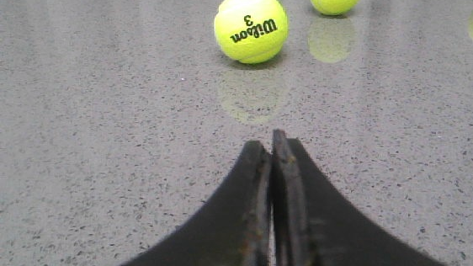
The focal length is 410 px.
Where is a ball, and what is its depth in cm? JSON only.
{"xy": [251, 19], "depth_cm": 34.9}
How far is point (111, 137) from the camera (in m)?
0.27
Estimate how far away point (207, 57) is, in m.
0.40
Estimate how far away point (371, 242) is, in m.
0.06
